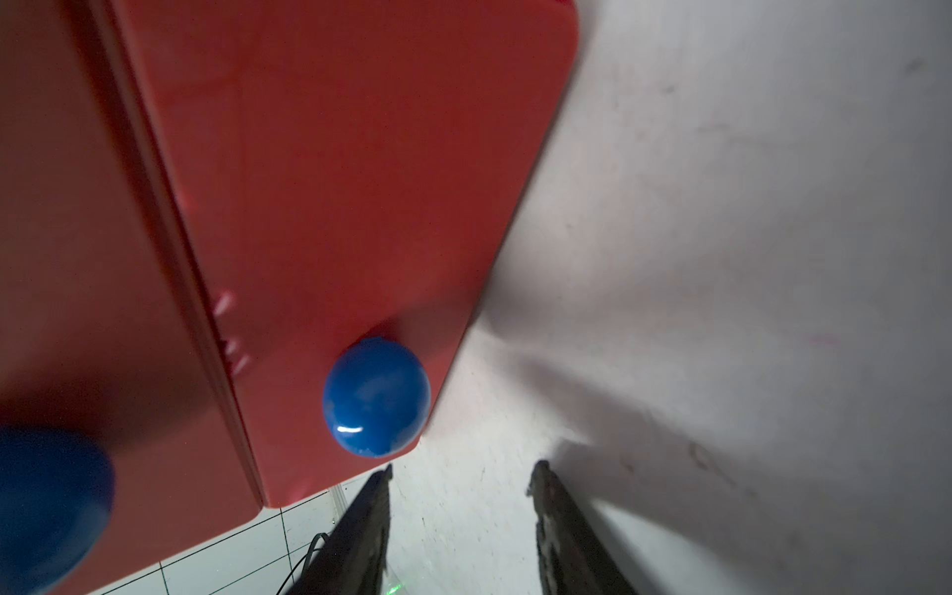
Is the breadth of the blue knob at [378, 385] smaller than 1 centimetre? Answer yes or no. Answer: No.
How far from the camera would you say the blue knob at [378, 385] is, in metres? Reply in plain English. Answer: In this image, the depth of the blue knob at [378, 385] is roughly 0.090 metres.
